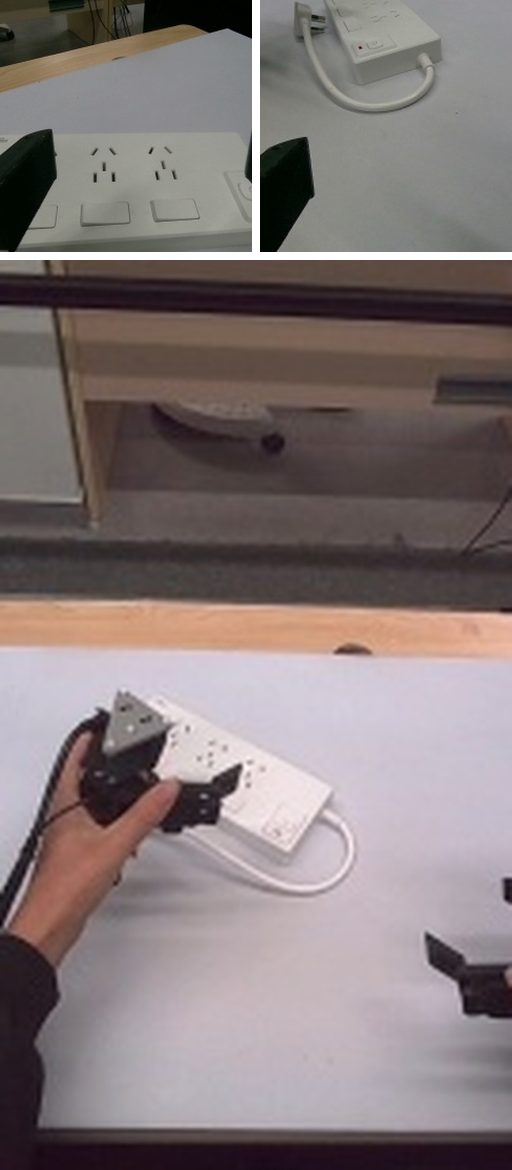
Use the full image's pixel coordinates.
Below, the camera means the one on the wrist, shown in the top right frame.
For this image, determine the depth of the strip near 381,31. I'd say 270 mm.
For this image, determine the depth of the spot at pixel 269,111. I'd say 246 mm.
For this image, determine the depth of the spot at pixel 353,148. I'd say 198 mm.
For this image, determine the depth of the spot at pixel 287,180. I'd say 79 mm.
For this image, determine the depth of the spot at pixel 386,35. I'd say 261 mm.
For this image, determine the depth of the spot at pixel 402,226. I'd say 149 mm.
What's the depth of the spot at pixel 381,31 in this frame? Somewhere near 270 mm.
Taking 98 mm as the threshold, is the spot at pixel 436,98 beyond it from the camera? Yes
